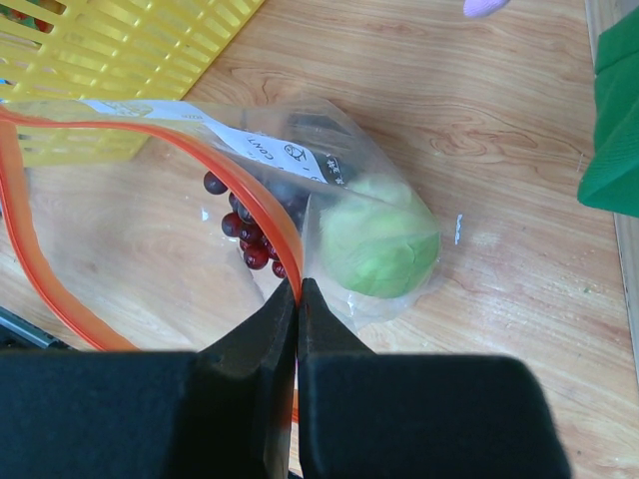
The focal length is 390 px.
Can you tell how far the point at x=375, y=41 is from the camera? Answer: approx. 34 cm
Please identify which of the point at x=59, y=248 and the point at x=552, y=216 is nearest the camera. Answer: the point at x=552, y=216
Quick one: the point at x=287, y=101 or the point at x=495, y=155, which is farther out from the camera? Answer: the point at x=287, y=101
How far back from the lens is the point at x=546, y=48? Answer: approx. 30 cm
